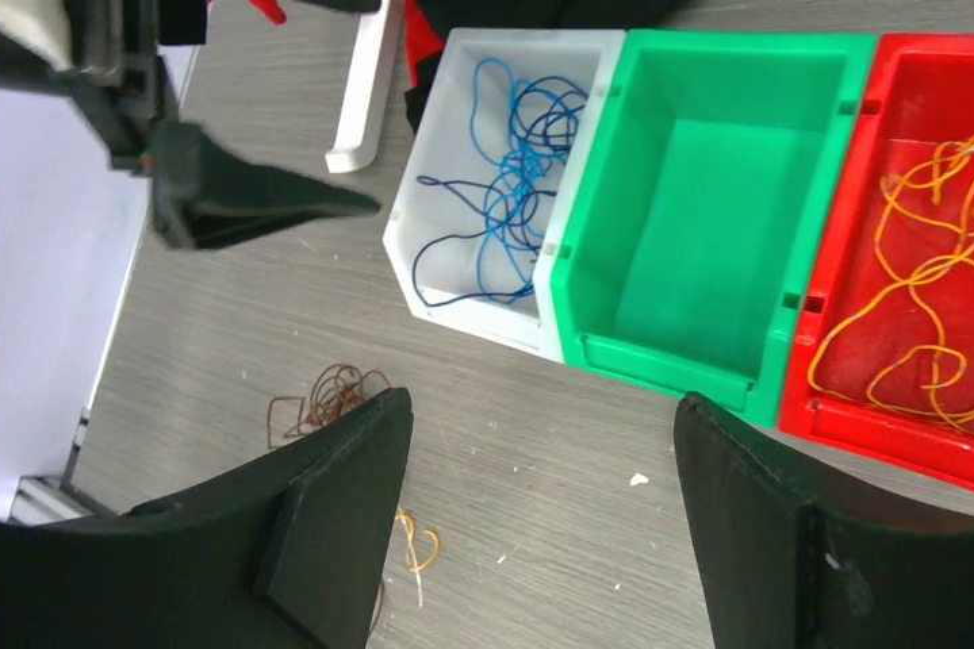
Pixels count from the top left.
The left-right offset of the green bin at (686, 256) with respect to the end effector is nine centimetres right.
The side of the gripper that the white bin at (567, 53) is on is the right.
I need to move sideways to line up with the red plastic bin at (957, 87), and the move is eighteen centimetres right.
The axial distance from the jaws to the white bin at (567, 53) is twenty-five centimetres.
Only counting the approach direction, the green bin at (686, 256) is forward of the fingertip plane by eighteen centimetres.
